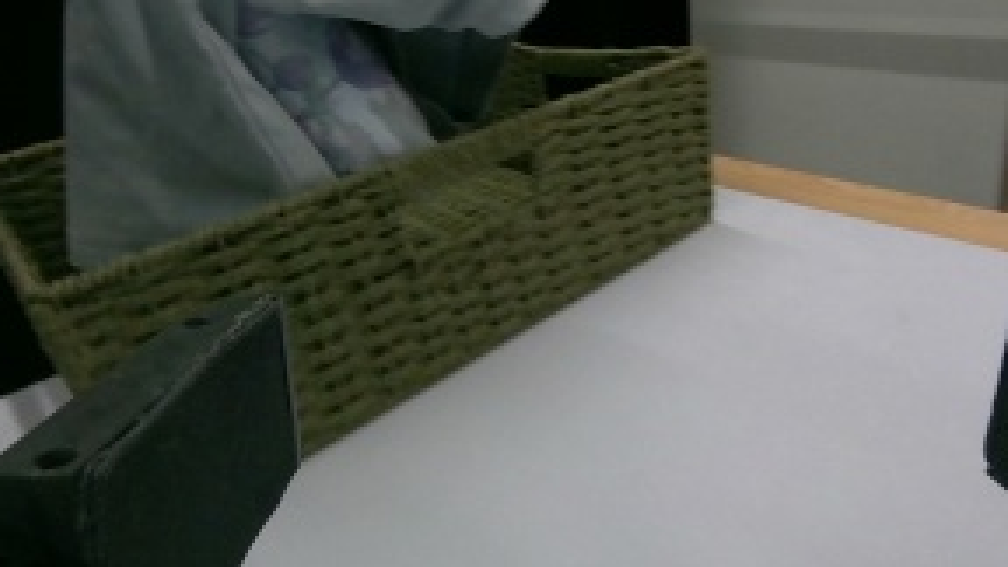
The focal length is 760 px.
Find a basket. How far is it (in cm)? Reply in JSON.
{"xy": [411, 239], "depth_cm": 36.8}
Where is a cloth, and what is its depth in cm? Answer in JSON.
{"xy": [236, 29], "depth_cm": 31.4}
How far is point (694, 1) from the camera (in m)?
1.771
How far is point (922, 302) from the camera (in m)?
0.399
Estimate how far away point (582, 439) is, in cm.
33.9
